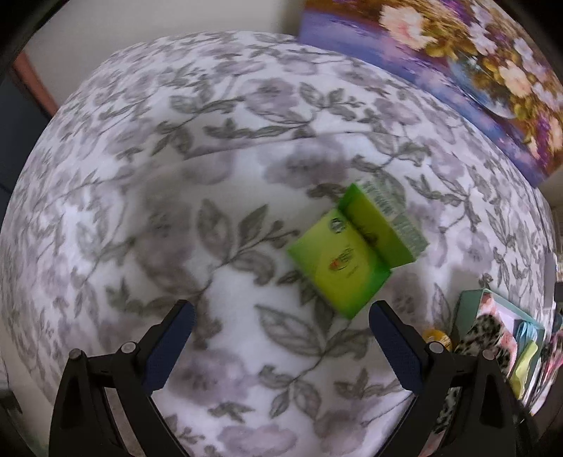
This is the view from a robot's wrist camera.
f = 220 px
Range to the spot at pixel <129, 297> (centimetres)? The depth is 14.7cm.
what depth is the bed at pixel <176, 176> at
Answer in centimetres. Its depth is about 16.9cm.
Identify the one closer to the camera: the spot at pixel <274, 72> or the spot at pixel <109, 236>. Should be the spot at pixel <109, 236>.
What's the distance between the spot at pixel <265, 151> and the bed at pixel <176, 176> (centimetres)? About 8.1cm.
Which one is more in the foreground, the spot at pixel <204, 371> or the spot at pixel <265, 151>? The spot at pixel <204, 371> sits closer.
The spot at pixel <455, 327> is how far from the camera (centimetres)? About 14.5cm from the camera.
